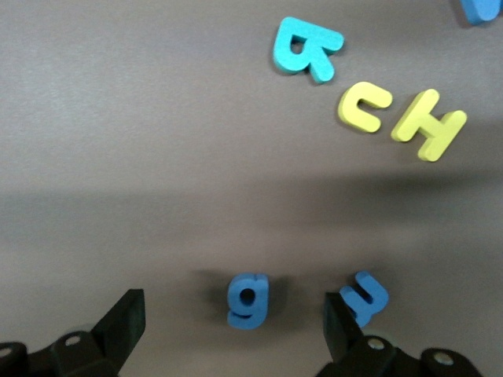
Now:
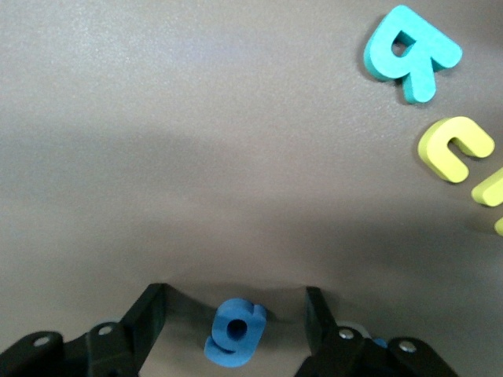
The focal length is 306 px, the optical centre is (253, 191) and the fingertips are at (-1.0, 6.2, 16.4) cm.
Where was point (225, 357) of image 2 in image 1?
[245, 322]
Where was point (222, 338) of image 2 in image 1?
[238, 307]
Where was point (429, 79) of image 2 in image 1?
[326, 62]
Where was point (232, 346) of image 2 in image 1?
[248, 311]
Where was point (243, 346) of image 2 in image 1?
[256, 310]
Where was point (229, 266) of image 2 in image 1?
[228, 250]
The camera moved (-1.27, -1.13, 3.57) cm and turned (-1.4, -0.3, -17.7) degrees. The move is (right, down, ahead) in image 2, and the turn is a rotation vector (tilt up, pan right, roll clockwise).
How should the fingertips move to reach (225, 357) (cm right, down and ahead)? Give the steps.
Match in image 1: (245, 322)
Lens distortion: small
Without the rotation = (245, 322) rotated by (1.4, 0.3, 17.7) degrees = (209, 305)
Disparity in y = 305 − 357 = -52 px
Pixels from centre = 305 − 191 = 114 px
Depth = (focal length × move down − pixels from centre × move ahead) ÷ disparity = (306 × (-1.13) − 114 × 3.57) ÷ (-52) = (-345.78 − 406.98) ÷ (-52) = -752.76 ÷ (-52) = 14.5 cm
Right of the camera ≈ -1.4 cm
Down from the camera ≈ 8.0 cm
From the fingertips = (right, down, depth) − fingertips = (-1.4, 8.0, 14.5) − (-1.0, 6.2, 16.4) = (-0.4, 1.8, -1.9) cm
Between the fingers? maybe
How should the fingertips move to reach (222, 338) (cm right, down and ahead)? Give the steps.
Match in image 1: (238, 307)
Lens distortion: small
Without the rotation = (238, 307) rotated by (1.4, 0.3, 17.7) degrees = (207, 289)
Disparity in y = 289 − 338 = -49 px
Pixels from centre = 289 − 191 = 98 px
Depth = (focal length × move down − pixels from centre × move ahead) ÷ disparity = (306 × (-1.13) − 98 × 3.57) ÷ (-49) = (-345.78 − 349.86) ÷ (-49) = -695.64 ÷ (-49) = 14.2 cm
Right of the camera = (x − centre x) × depth ÷ focal length = (222 − 253) × 14.2 ÷ 306 = -1.4 cm
Down from the camera = (y − centre y) × depth ÷ focal length = (338 − 191) × 14.2 ÷ 306 = 6.8 cm
From the fingertips = (right, down, depth) − fingertips = (-1.4, 6.8, 14.2) − (-1.0, 6.2, 16.4) = (-0.4, 0.6, -2.2) cm
Between the fingers? yes
